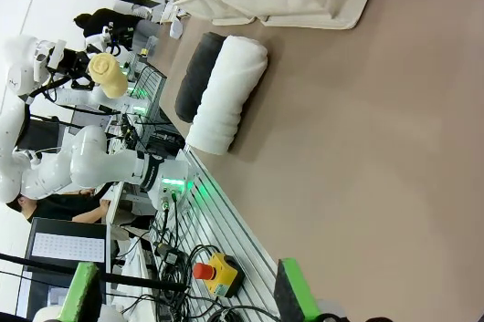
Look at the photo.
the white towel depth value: 517 mm
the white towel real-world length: 209 mm
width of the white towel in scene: 70 mm
